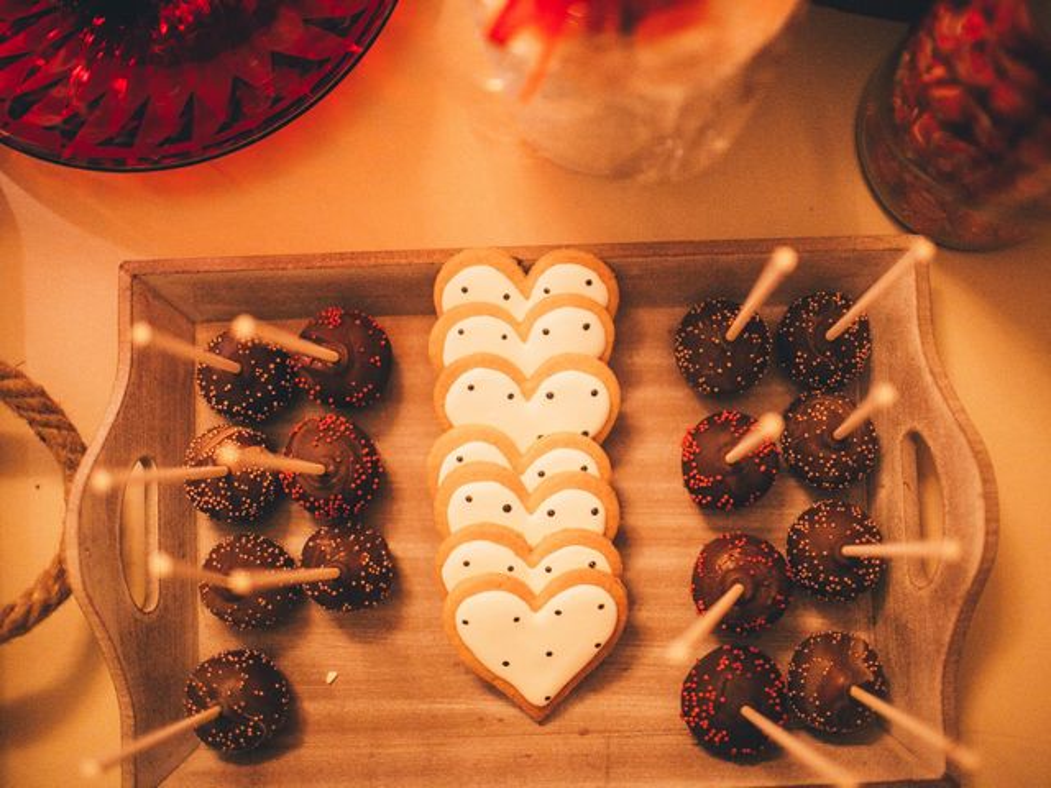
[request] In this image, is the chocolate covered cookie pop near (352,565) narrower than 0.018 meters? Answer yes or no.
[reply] no
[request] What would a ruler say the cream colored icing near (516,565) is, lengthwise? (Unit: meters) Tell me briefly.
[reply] About 0.064 meters, I think.
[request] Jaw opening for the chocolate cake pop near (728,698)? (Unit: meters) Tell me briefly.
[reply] 0.041 meters
